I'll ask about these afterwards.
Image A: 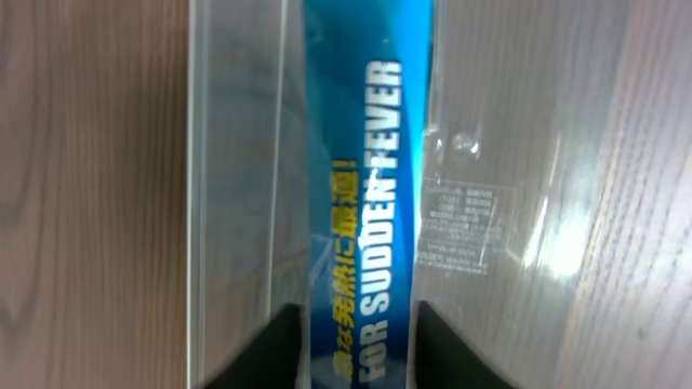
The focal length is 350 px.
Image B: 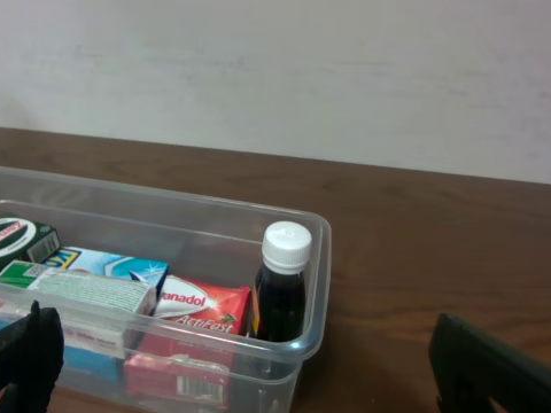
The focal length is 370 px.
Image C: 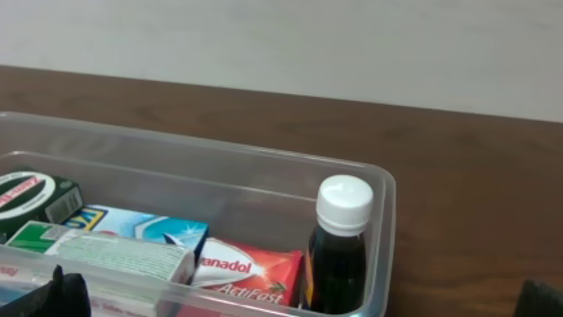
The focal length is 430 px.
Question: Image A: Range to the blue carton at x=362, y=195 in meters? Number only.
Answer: 0.068

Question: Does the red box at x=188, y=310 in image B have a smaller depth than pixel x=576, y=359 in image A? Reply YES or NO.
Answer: NO.

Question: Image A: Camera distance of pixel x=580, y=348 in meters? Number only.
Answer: 0.158

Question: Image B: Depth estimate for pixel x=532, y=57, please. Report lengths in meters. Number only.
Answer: 0.501

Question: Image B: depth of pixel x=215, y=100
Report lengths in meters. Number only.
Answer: 0.578

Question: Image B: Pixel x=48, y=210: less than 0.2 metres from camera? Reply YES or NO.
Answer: NO.

